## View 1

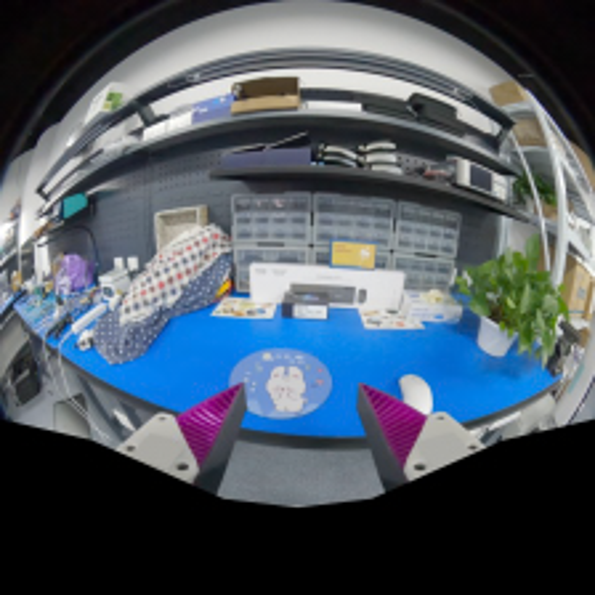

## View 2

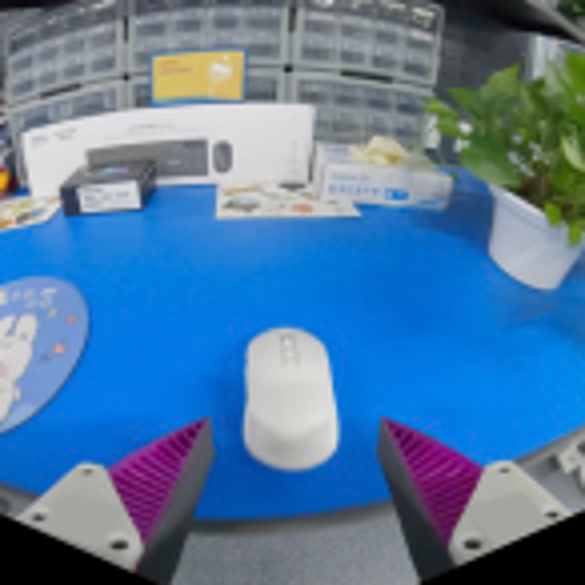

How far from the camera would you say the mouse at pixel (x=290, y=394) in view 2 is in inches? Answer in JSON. {"answer_in": 8.6}
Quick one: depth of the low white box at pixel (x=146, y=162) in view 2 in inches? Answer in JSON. {"answer_in": 19.9}
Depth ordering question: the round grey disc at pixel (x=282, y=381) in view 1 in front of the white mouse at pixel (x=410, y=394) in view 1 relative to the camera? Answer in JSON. {"answer": false}
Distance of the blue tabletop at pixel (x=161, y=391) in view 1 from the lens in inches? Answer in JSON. {"answer_in": 15.7}
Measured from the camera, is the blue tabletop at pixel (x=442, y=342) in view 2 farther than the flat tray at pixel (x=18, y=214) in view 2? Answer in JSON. {"answer": false}
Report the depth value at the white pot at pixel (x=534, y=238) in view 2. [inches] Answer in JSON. {"answer_in": 13.6}
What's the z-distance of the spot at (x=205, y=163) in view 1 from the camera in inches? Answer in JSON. {"answer_in": 33.2}
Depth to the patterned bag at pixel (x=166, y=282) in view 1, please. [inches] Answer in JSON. {"answer_in": 26.0}
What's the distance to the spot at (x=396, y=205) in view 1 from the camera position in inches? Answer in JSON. {"answer_in": 27.5}
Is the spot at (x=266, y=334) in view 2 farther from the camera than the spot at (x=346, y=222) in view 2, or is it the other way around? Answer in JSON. {"answer": "spot at (x=346, y=222) in view 2"}
